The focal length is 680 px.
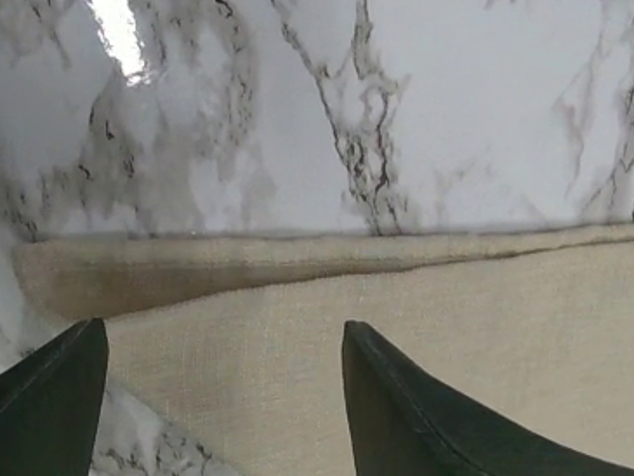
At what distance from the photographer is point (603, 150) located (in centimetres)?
24.2

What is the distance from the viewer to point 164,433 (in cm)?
20.3

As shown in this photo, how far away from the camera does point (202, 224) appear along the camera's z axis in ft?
0.62

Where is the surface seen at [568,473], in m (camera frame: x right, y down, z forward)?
(0.026, 0.024, 0.072)

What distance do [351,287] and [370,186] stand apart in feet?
0.10

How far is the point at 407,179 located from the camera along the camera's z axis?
8.35 inches

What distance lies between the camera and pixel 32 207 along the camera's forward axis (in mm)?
167

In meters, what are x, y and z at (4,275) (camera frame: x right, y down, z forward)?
(-0.081, 0.010, 0.169)

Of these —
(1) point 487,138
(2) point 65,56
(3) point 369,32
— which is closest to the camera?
(2) point 65,56

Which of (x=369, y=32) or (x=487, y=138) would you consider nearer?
(x=369, y=32)

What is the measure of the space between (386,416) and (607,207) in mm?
180

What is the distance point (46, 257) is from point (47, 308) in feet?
0.05

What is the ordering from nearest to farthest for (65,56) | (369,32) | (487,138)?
1. (65,56)
2. (369,32)
3. (487,138)

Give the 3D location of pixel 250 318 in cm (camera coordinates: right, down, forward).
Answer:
(-2.0, 2.4, 20.2)

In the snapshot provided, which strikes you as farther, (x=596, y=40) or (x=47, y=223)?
(x=596, y=40)

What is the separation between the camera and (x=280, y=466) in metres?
0.22

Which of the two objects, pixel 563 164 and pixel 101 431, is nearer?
pixel 101 431

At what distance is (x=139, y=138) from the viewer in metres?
0.17

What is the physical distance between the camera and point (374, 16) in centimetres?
19.2

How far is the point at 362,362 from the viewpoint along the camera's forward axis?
12.5 cm

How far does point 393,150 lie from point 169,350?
0.09 metres

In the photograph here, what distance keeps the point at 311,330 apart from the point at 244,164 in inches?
2.27
